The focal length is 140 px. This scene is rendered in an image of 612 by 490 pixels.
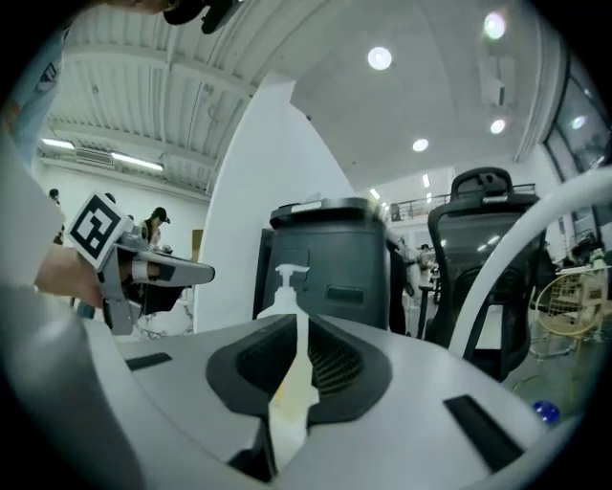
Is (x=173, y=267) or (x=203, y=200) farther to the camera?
(x=203, y=200)

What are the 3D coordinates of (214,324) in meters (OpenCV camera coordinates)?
(-0.363, 0.321, 0.479)

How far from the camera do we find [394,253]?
52.5 centimetres

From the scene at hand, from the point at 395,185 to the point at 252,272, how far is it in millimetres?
6435

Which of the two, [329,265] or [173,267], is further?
[329,265]

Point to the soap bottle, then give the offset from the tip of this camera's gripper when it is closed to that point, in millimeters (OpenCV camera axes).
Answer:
[286, 287], offset (-26, 21, 135)

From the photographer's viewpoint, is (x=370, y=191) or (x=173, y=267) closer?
(x=173, y=267)

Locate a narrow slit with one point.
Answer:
(297, 321)

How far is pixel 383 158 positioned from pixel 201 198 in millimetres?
5713

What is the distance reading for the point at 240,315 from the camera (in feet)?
1.832

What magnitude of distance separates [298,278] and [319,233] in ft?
0.632

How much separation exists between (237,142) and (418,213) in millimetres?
6076

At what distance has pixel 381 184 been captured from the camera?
5.340 metres

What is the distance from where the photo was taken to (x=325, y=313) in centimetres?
46.1

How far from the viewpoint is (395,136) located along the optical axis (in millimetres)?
3359

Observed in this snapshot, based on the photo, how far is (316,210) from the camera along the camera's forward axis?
1.621ft

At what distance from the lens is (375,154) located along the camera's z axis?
4.205 metres

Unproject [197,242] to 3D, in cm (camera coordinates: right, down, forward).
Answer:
(-113.8, -2.0, 131.8)

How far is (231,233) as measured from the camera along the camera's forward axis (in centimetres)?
56.1
